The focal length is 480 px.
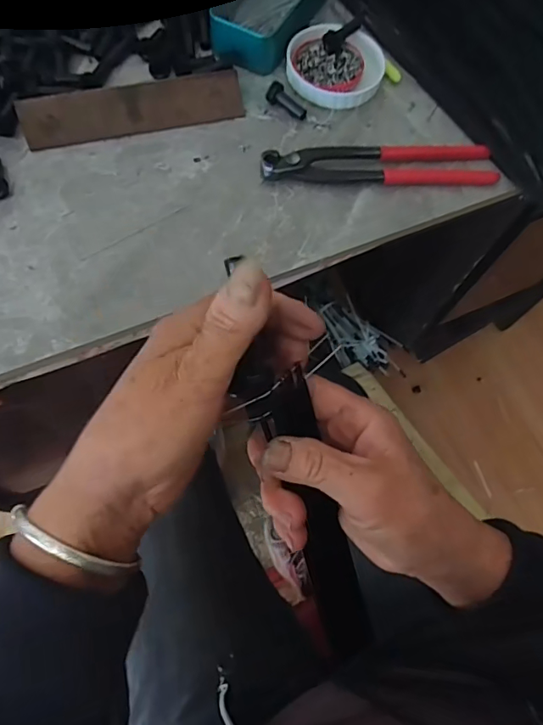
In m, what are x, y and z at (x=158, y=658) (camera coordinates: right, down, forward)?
(-0.100, 0.260, 0.418)

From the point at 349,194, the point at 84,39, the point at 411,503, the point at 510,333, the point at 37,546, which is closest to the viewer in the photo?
the point at 37,546

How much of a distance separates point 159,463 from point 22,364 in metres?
0.185

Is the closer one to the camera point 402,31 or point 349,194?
point 349,194

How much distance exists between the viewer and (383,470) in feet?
0.763

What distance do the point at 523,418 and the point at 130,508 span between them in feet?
3.954

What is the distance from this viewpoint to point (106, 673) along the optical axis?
20.2 centimetres

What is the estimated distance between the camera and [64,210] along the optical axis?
1.230 ft

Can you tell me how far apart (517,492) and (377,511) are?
1059 millimetres

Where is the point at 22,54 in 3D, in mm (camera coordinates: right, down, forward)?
(-223, -275, 425)

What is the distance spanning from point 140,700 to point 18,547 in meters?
0.314

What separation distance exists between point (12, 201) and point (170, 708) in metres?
0.433

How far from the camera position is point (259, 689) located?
0.400 m

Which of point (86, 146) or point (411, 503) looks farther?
point (86, 146)

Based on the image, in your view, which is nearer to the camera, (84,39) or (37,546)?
(37,546)

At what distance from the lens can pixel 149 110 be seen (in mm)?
407

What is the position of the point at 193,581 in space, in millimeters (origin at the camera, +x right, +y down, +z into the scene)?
(-72, 202, 438)

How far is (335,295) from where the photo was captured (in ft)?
3.905

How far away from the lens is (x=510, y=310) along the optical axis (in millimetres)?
1229

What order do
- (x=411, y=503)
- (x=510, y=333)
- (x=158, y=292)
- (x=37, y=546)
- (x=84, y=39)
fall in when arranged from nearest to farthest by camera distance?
(x=37, y=546) → (x=411, y=503) → (x=158, y=292) → (x=84, y=39) → (x=510, y=333)

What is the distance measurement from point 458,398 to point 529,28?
870 mm

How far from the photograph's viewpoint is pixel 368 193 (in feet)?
1.303

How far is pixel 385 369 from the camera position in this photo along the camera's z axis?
1161 mm
